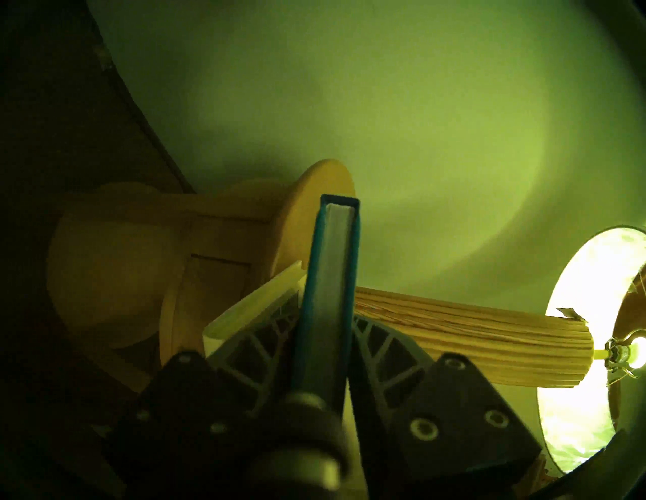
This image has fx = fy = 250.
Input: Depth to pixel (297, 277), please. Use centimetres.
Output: ~20.9 cm
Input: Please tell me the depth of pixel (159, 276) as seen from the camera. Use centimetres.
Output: ~64.9 cm
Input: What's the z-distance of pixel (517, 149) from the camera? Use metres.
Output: ~0.424 m
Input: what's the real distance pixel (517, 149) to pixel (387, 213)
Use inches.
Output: ~13.3 in
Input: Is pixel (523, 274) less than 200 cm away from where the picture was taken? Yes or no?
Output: Yes
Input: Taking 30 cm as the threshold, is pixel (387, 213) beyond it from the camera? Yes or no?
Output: Yes
